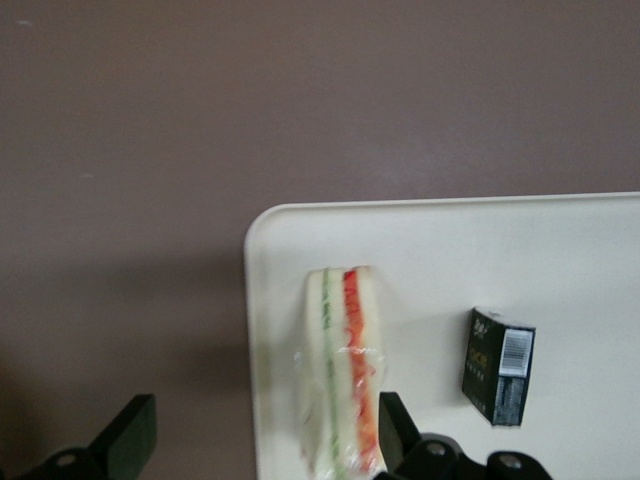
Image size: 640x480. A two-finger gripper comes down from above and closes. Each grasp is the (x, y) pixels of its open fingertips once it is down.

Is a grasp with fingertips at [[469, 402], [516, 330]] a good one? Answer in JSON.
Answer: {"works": false, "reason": "finger_hits_object"}

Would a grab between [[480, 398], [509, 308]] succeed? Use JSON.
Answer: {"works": false, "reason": "finger_hits_object"}

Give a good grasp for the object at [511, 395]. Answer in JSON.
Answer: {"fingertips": [[473, 416], [506, 305]]}

